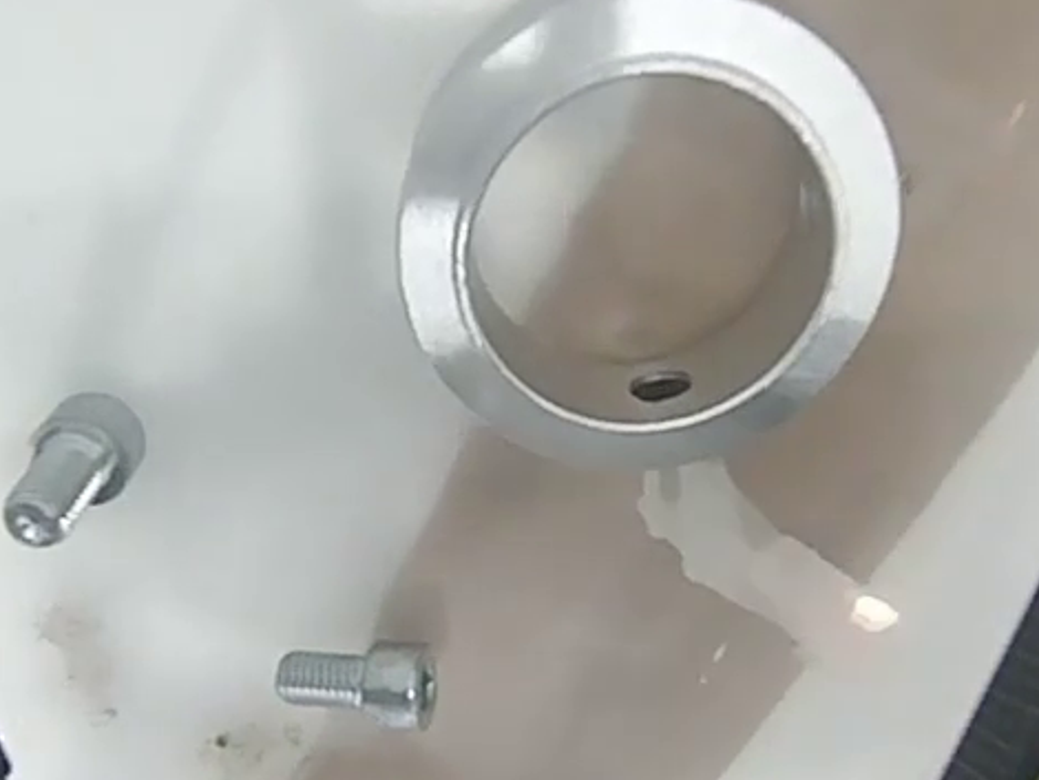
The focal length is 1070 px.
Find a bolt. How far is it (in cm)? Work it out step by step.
Location: (385, 677)
Edge pixels: (275, 684), (434, 684)
Apparent span = 434 − 275 = 159 px
Real span ≈ 2.3 cm
Depth = focal length × real span / apparent span = 1070 × 2.3 / 159 = 15.5 cm
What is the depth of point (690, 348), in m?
0.126
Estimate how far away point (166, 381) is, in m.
0.129
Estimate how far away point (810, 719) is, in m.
0.166
